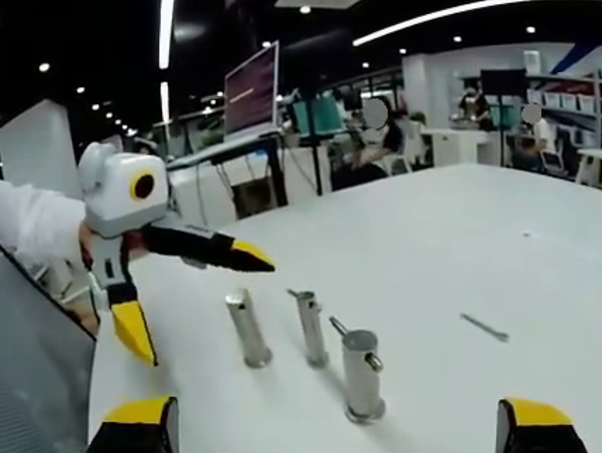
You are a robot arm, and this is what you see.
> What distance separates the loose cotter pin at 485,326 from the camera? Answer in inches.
8.4 inches
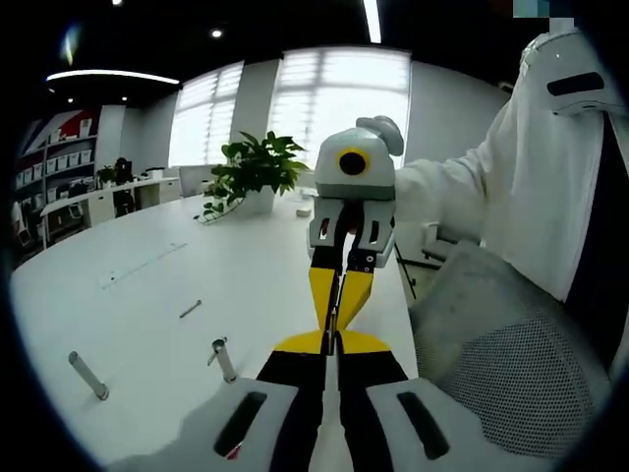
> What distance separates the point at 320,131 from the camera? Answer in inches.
92.6 inches
